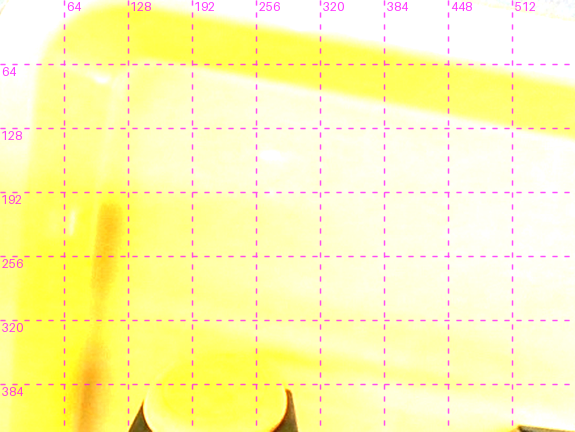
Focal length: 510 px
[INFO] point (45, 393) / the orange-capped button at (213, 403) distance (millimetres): 67
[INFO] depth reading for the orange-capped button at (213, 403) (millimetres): 123
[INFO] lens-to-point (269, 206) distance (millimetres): 163
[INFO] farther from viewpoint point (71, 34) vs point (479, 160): point (479, 160)
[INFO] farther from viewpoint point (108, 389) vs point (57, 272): point (108, 389)
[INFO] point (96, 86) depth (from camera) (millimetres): 145
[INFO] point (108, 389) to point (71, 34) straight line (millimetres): 116
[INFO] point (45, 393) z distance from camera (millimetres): 153
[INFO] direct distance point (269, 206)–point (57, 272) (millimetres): 69
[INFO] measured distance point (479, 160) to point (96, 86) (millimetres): 117
